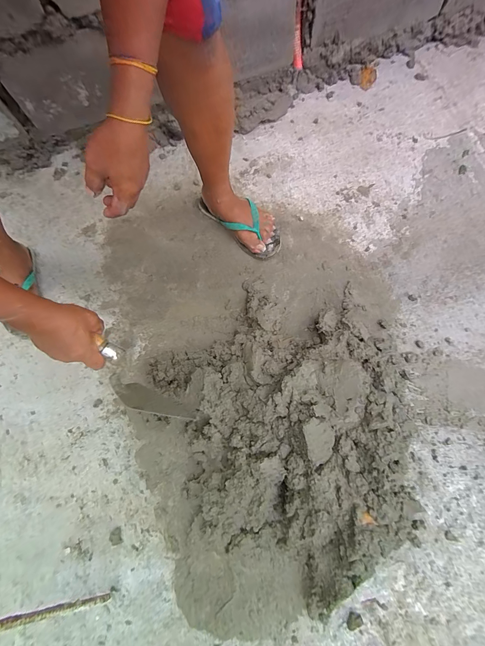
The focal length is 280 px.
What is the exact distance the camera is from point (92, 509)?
58.6 centimetres

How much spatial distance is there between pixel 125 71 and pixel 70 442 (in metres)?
0.678

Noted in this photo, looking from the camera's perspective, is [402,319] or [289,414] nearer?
[289,414]

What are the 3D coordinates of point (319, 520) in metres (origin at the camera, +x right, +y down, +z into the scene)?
(0.123, 0.315, 0.454)

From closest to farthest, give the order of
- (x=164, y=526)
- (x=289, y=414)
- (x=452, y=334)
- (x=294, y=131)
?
(x=289, y=414), (x=164, y=526), (x=452, y=334), (x=294, y=131)

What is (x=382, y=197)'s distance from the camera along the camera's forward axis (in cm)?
75.0

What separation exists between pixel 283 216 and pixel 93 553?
0.864m

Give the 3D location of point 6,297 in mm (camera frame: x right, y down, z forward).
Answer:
(-283, -31, 341)

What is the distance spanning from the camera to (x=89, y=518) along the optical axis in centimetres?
58.2

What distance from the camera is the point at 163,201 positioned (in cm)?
80.8

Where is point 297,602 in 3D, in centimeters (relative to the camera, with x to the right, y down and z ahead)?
(10.0, 50.2, 51.1)

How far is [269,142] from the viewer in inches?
33.50

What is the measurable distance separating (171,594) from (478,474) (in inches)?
24.68

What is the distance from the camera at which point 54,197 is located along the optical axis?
2.790 feet

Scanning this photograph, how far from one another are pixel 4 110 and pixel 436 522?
57.48 inches

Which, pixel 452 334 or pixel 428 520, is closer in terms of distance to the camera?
pixel 428 520

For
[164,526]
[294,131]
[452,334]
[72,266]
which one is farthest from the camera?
[294,131]

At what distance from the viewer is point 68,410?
65.1 centimetres

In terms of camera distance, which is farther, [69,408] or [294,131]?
[294,131]

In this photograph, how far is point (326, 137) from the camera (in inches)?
32.44

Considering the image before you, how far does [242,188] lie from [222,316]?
38.3 cm

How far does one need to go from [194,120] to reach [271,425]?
543 millimetres

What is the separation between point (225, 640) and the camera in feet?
1.664
